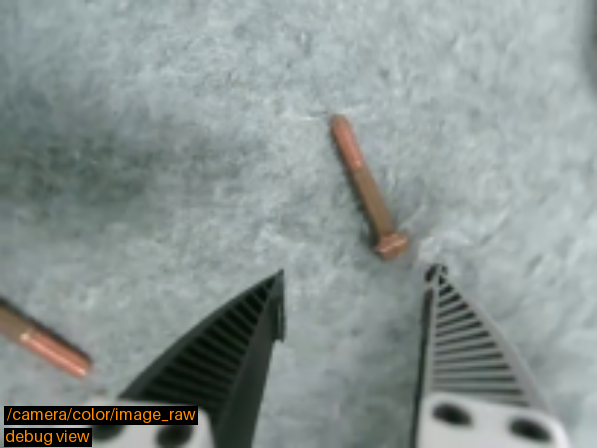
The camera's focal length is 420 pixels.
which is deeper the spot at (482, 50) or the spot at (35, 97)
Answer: the spot at (482, 50)
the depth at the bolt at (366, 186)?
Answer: approx. 20.3 cm
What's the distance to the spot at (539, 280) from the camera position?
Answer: approx. 22.4 cm
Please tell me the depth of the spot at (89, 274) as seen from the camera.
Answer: approx. 18.6 cm
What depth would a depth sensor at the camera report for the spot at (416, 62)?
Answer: approx. 22.3 cm
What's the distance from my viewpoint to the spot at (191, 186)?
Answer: approx. 19.7 cm
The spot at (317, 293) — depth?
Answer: approx. 20.3 cm
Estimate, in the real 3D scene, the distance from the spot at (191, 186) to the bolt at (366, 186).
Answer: approx. 8.4 cm
